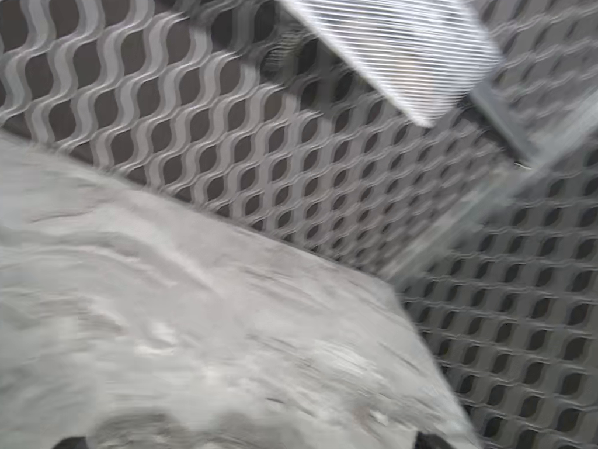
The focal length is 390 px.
(1) Need the farther of the surface at (426, 55) and the surface at (334, 263) from the camera.
Solution: The surface at (334, 263)
(2) How far is the surface at (86, 297) away from the surface at (334, 263)? No need to be exact. Write numbers in words.
Solution: Fifty-six centimetres
(3) closest to cam between the surface at (181, 265) and the surface at (86, 297)?
Solution: The surface at (86, 297)
(4) What's the camera depth reading for the surface at (261, 394)? No need to be exact. Write numbers in words.
Solution: Forty-five centimetres
(5) I need to know: is the surface at (422, 97) over 97 centimetres from the camera? Answer yes or no.
Solution: No
(6) Please give distance of the surface at (426, 55) from the surface at (531, 75). No need to be exact. Write numbers in words.
Solution: Thirty-nine centimetres
(7) I want to know how far the surface at (531, 75) is from the camera. No need to be exact. Write numbers in words.
Solution: Seventy-five centimetres
